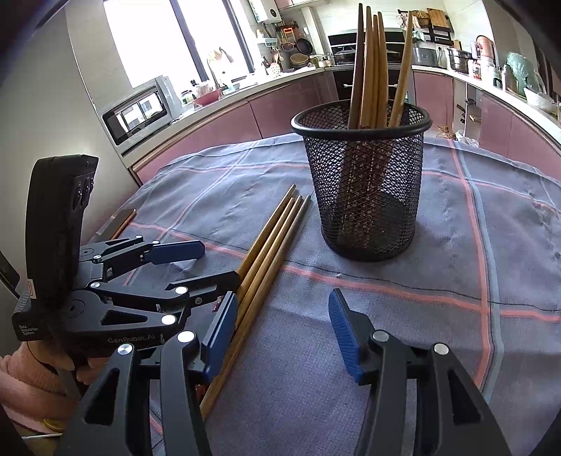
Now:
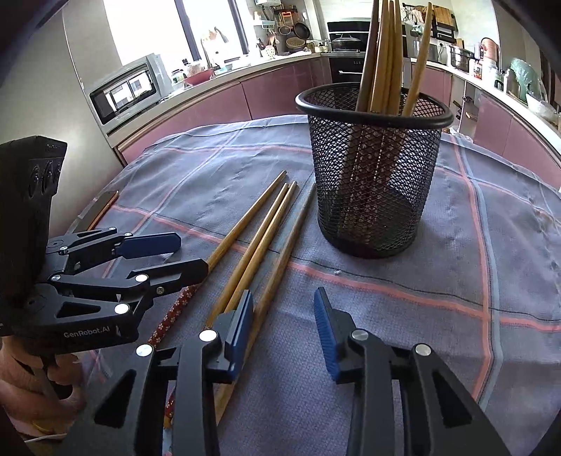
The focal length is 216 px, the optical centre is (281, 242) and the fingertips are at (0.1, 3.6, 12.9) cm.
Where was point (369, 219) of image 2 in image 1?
[365, 224]
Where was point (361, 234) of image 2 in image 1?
[358, 239]
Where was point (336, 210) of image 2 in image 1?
[335, 219]
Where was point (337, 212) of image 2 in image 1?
[336, 220]
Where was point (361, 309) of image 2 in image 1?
[360, 307]
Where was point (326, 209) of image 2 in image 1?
[327, 219]
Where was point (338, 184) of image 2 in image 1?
[336, 193]
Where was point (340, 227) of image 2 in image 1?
[339, 233]
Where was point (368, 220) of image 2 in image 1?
[363, 225]
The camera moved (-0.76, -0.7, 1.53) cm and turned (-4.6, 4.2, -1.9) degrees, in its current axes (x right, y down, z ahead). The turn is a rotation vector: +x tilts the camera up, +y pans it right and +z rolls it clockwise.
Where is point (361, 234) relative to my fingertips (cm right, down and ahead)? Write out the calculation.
Match in image 1: (358, 239)
Lens distortion: small
With the camera's turn undone = (358, 239) rotated by (4.6, -4.2, 1.9) degrees = (341, 224)
Disparity in x = 341 - 361 = -20 px
Pixels from centre = 341 - 281 = 60 px
Depth = (focal length * move right - pixels from centre * move ahead) / disparity = (216 * (-0.76) - 60 * 1.53) / (-20) = (-164.16 - 91.8) / (-20) = -255.96 / (-20) = 12.8 cm
Right of the camera: about 5.0 cm
Down from the camera: about -0.5 cm
Offset = (right, down, depth) - fingertips = (5.0, -0.5, 12.8) - (0.1, 3.6, 12.9) = (4.9, -4.1, -0.1) cm
Is that point where the fingertips would close? no
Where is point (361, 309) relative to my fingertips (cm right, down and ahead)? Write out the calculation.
Match in image 1: (360, 307)
Lens distortion: small
With the camera's turn undone = (360, 307) rotated by (4.6, -4.2, 1.9) degrees = (339, 289)
Disparity in x = 339 - 361 = -22 px
Pixels from centre = 339 - 281 = 58 px
Depth = (focal length * move right - pixels from centre * move ahead) / disparity = (216 * (-0.76) - 58 * 1.53) / (-22) = (-164.16 - 88.74) / (-22) = -252.9 / (-22) = 11.5 cm
Right of the camera: about 4.6 cm
Down from the camera: about 3.9 cm
Offset = (right, down, depth) - fingertips = (4.6, 3.9, 11.5) - (0.1, 3.6, 12.9) = (4.5, 0.3, -1.4) cm
Is that point where the fingertips would close? maybe
